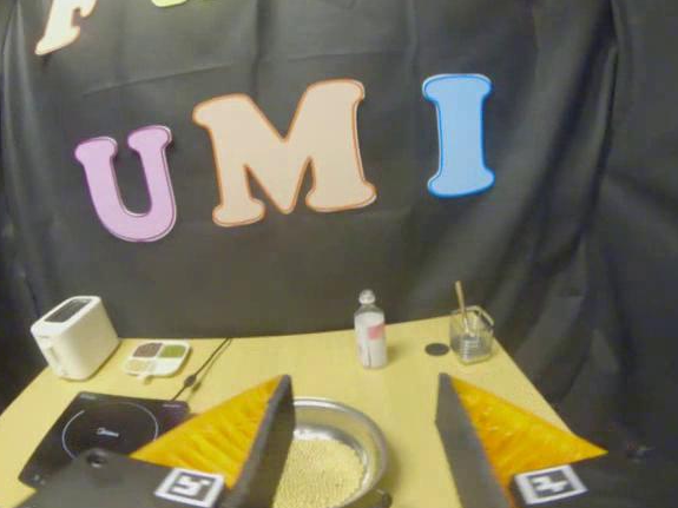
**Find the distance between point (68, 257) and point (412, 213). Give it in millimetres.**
932 millimetres

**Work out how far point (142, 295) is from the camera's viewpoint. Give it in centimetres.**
90.4 centimetres

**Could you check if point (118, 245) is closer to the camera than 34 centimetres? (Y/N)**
N

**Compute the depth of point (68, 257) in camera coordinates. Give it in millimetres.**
861 millimetres

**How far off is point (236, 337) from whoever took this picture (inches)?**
37.7 inches

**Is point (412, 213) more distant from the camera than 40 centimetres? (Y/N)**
Y

